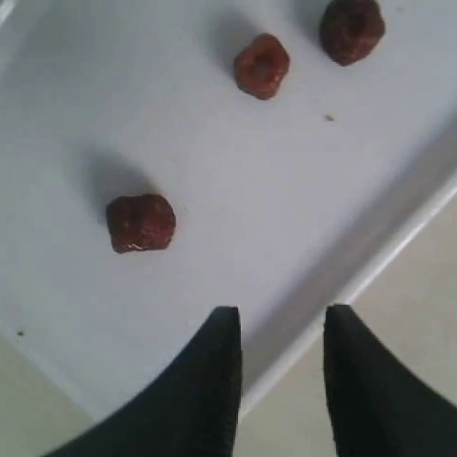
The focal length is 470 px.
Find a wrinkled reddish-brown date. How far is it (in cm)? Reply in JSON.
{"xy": [141, 223], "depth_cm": 18.8}
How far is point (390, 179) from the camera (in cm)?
20.2
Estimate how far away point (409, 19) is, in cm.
19.5
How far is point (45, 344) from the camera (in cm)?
22.4
